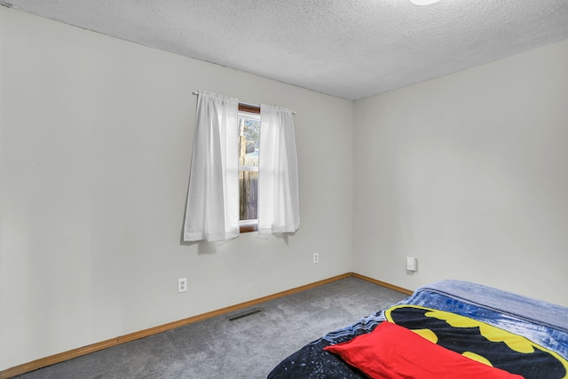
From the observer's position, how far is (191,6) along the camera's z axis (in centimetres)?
196

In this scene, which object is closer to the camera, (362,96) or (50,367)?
(50,367)

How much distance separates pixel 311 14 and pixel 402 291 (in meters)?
3.03

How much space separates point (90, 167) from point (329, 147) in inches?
104

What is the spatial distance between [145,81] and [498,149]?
321 centimetres

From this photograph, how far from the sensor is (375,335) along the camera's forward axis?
1274mm

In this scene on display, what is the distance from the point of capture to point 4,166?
1.98 meters

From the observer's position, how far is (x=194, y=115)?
9.07 ft

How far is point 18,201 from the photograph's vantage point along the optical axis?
6.63ft

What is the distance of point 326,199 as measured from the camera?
381 cm

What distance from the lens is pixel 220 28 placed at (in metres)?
2.23

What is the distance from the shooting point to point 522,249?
2.59 metres

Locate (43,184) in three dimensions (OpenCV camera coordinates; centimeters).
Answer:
(-170, -4, 210)

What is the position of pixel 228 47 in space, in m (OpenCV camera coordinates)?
(-0.47, -1.21, 2.53)

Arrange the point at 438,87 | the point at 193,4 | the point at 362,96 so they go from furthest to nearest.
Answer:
the point at 362,96
the point at 438,87
the point at 193,4

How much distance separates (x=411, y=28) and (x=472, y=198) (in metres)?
1.72

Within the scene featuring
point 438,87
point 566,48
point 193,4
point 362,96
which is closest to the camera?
point 193,4

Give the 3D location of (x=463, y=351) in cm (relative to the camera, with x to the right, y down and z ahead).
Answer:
(76, 68, 125)

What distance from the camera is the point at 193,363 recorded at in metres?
2.11

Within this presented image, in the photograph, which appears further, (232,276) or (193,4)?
(232,276)

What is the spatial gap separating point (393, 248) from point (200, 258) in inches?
89.2

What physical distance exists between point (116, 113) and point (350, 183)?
287cm
